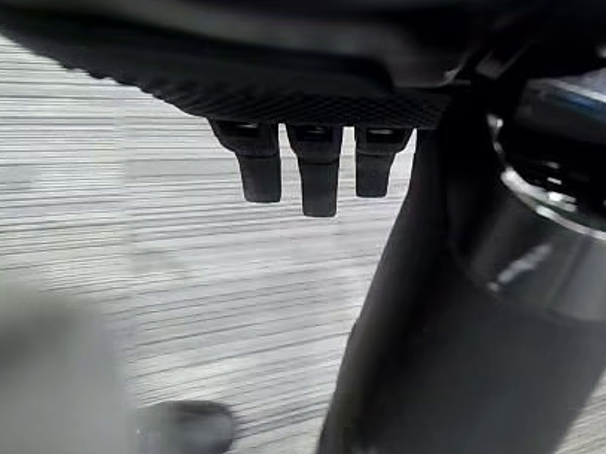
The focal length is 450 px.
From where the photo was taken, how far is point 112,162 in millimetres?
590

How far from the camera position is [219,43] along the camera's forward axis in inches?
2.42

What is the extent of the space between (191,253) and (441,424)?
54.0cm

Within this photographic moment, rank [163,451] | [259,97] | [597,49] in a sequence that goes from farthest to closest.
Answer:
[163,451] → [259,97] → [597,49]

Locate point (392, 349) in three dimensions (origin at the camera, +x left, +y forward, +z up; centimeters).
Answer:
(-1.8, 9.1, -2.5)

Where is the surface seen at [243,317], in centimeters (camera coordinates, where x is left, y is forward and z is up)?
(7.4, 61.1, -11.7)

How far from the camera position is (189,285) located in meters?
0.599

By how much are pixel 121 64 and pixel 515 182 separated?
0.199ft

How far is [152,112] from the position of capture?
603 mm

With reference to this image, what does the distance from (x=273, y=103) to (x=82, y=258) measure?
1.824ft

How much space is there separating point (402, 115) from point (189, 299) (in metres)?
0.553

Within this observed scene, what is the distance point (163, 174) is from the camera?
1.973 ft

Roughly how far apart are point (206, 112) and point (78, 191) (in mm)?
547

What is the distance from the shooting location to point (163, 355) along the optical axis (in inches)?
23.14

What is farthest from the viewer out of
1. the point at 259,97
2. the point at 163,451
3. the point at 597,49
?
the point at 163,451

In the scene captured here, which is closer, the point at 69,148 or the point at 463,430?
the point at 463,430

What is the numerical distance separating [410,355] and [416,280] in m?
0.016

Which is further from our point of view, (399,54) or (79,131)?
(79,131)

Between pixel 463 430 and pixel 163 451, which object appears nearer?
pixel 463 430

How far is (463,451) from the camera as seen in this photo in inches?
3.47

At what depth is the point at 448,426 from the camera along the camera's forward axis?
0.087 meters

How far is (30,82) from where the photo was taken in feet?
1.889

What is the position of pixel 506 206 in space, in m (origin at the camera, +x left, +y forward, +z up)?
(-0.031, 0.065, 0.003)
